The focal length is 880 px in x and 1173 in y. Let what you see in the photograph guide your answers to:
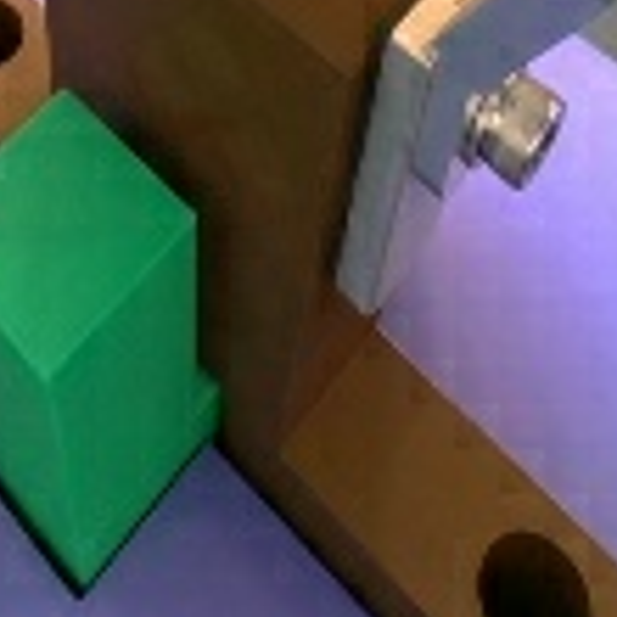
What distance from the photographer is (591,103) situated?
0.229m

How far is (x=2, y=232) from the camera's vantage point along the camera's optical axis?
0.412ft

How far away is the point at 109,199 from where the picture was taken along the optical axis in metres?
0.136

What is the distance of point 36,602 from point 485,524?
0.280 ft

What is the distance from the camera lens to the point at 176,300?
5.68 inches

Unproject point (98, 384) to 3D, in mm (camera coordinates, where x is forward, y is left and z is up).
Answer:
(128, 31, -8)

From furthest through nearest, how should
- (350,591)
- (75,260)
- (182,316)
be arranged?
(350,591)
(182,316)
(75,260)

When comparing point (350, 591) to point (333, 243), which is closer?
point (333, 243)

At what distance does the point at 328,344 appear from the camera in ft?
0.547

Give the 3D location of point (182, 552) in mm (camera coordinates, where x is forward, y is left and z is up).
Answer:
(165, 24, -34)

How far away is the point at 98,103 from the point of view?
159 millimetres

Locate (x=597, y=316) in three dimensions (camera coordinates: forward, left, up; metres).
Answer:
(0.201, -0.061, -0.001)

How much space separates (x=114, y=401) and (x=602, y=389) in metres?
0.107

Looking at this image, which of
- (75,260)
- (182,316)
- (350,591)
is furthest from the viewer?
(350,591)

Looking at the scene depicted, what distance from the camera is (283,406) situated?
0.541ft

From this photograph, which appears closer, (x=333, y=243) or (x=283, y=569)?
(x=333, y=243)

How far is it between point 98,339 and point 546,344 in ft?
0.354

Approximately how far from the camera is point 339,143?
0.121 m

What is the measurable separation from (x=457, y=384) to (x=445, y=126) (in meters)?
0.078

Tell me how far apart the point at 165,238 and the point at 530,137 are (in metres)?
0.053

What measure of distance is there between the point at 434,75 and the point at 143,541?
88mm

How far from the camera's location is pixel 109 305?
0.403ft
